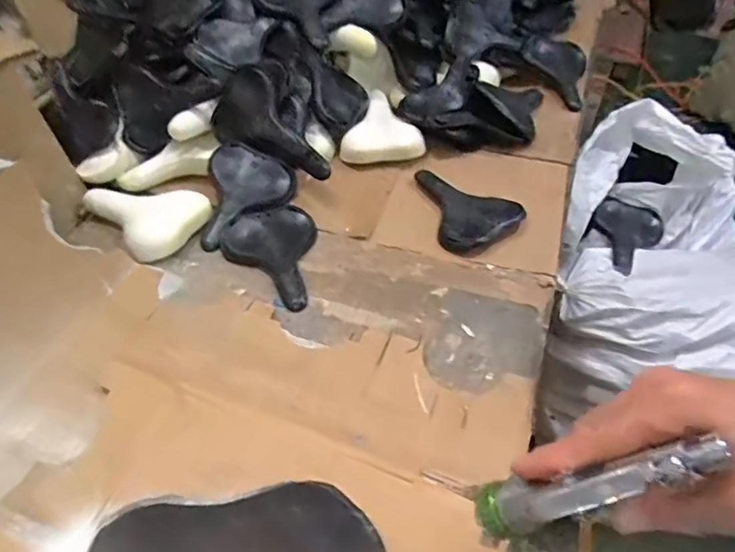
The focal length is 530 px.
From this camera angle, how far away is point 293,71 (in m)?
1.219

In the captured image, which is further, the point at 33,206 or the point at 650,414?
the point at 33,206

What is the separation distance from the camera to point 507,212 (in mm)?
1059

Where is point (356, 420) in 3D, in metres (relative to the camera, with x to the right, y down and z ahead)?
(-0.015, 0.200, 0.729)

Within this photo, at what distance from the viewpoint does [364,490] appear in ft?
2.127

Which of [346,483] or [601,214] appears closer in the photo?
[346,483]

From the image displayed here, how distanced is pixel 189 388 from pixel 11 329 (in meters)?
0.297

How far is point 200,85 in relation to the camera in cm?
120.4

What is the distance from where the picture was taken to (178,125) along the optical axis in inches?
45.71

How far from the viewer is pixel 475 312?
90.7cm

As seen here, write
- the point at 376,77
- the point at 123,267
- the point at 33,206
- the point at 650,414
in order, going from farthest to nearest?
the point at 376,77
the point at 123,267
the point at 33,206
the point at 650,414

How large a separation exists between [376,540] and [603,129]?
115.4cm

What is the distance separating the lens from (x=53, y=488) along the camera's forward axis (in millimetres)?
699

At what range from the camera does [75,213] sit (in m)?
1.113

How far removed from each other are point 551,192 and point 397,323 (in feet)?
2.043

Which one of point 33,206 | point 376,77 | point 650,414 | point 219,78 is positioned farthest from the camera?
point 376,77

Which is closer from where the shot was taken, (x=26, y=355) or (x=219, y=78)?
(x=26, y=355)

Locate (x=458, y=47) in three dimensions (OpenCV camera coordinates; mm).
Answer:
(246, -614, 1419)

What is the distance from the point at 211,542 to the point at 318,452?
0.527 ft

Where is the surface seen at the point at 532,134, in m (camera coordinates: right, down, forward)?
(0.391, -0.335, 1.253)

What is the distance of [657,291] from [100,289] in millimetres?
1115

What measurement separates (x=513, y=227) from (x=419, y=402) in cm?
45.3

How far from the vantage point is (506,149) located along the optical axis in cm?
124.9
